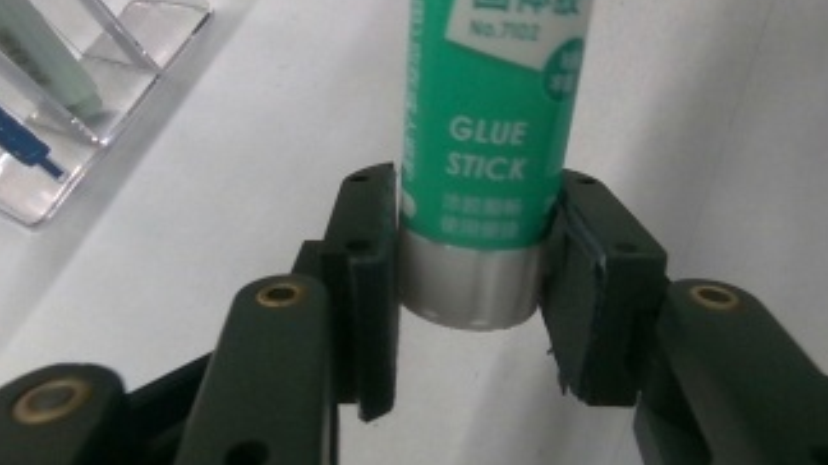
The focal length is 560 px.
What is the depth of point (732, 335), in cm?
7.1
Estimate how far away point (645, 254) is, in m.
0.08
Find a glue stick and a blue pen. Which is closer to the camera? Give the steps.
Glue stick: pixel (499, 8), depth ≈ 8.0 cm
Blue pen: pixel (14, 139), depth ≈ 20.3 cm
Depths: 8.0 < 20.3
Closer: glue stick
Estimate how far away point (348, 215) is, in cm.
9.3
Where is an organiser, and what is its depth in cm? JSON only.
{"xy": [37, 42], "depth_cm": 19.6}
